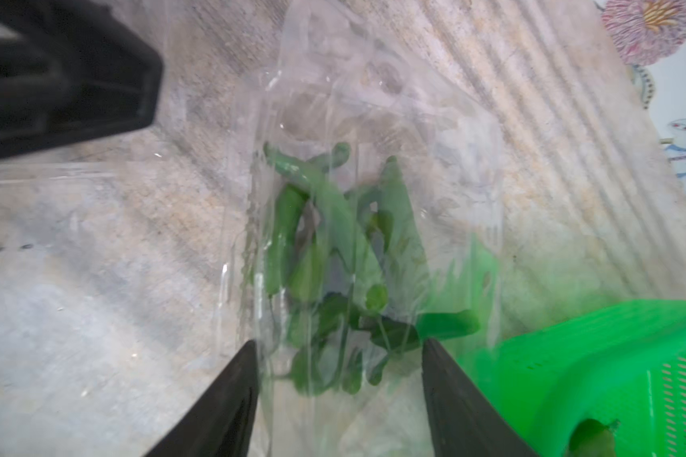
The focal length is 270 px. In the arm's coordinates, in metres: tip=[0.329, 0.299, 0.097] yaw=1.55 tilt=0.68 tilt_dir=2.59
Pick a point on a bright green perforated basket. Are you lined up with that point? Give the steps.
Bright green perforated basket: pixel (637, 364)
Where the gripper would land if lowered straight down: (292, 304)
Gap right in the picture ≈ 0.168 m
Gap up in the picture ≈ -0.022 m
Picture right, in the arm's axes = (cos(yaw), sin(yaw)) = (cos(1.55), sin(1.55)) = (0.021, 1.000)
Picture up, in the arm's axes = (-sin(yaw), cos(yaw)) = (-1.000, 0.021)
Move = gap right · picture right + gap up · picture up = 0.168 · (0.021, 1.000) + (-0.022) · (-1.000, 0.021) = (0.026, 0.168) m
Goal = tip + move = (0.329, 0.299) + (0.026, 0.168) = (0.355, 0.467) m
Length of the move = √(0.026² + 0.168²) = 0.170 m
Lined up (within 0.02 m)? 0.170 ≥ 0.02, so no
